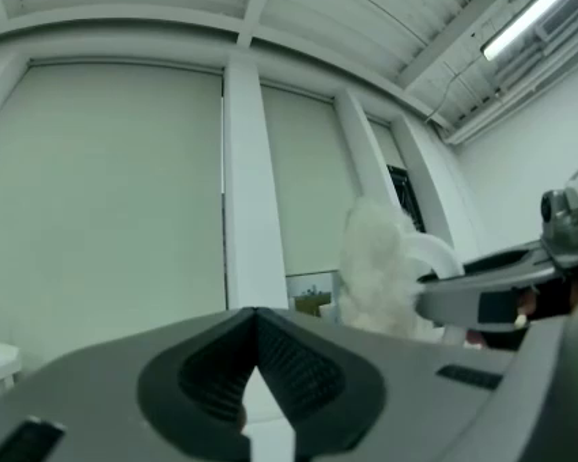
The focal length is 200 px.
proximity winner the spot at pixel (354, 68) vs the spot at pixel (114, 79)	The spot at pixel (114, 79)
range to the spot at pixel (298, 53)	1458 millimetres
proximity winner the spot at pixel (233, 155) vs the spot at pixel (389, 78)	The spot at pixel (233, 155)
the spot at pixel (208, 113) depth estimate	1100 millimetres
